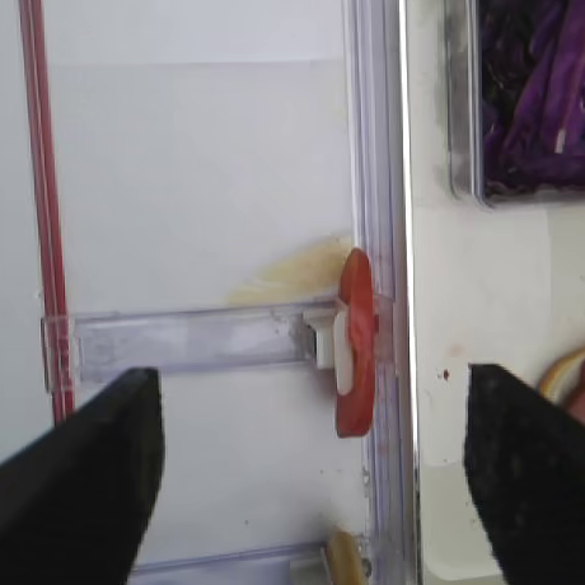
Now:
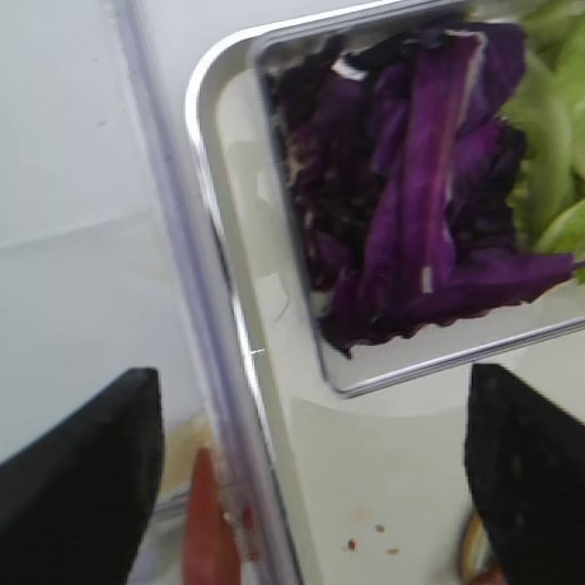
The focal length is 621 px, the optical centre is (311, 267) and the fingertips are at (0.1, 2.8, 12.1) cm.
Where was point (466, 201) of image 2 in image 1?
out of view
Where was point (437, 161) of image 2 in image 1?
[584, 47]
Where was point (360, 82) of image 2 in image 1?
out of view
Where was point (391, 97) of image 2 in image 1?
out of view
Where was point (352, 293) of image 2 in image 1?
[499, 143]
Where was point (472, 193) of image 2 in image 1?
out of view
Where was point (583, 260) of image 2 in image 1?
out of view
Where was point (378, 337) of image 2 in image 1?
[511, 184]
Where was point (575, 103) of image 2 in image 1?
out of view
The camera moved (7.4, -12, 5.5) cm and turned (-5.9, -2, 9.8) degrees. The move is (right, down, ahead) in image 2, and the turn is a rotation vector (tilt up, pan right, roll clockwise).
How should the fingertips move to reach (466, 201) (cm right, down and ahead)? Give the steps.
Same point in image 1: out of view, so can't triangulate
Depth by eye ≈ 24.6 cm
Right of the camera = (x - centre x) × depth / focal length = (466 - 311) × 24.6 / 621 = 6.1 cm
Down from the camera = (y - centre y) × depth / focal length = (201 - 267) × 24.6 / 621 = -2.6 cm
From the fingertips = (right, down, depth) - fingertips = (6.1, -2.6, 24.6) - (0.1, 2.8, 12.1) = (6.0, -5.4, 12.5) cm
Would the fingertips close on that exact spot? no
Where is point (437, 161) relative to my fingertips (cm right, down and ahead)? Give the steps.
Same point in image 1: (584, 47)
Lens distortion: small
Without the rotation = (584, 47) rotated by (5.9, 2, -9.8) degrees = (574, -81)
Disparity in y = -81 - 161 = -242 px
Pixels from centre = -81 - 267 = -348 px
Depth = (focal length × move down - pixels from centre × move ahead) / disparity = (621 × (-12) - (-348) × 5.5) / (-242) = (-7452 - (-1914)) / (-242) = -5538 / (-242) = 22.9 cm
Right of the camera = (x - centre x) × depth / focal length = (437 - 311) × 22.9 / 621 = 4.6 cm
Down from the camera = (y - centre y) × depth / focal length = (161 - 267) × 22.9 / 621 = -3.9 cm
From the fingertips = (right, down, depth) - fingertips = (4.6, -3.9, 22.9) - (0.1, 2.8, 12.1) = (4.5, -6.7, 10.8) cm
Would the fingertips close on that exact spot? no
